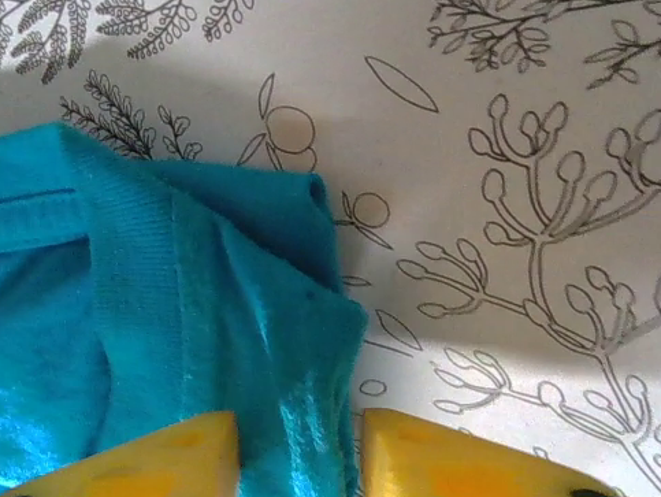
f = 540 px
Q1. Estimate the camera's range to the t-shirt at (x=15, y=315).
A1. 11.3 cm

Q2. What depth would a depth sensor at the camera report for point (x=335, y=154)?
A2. 9.4 cm

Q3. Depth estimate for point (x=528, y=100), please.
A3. 7.9 cm

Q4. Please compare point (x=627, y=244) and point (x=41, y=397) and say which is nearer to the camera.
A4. point (x=627, y=244)

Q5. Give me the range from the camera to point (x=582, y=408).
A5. 10.0 cm

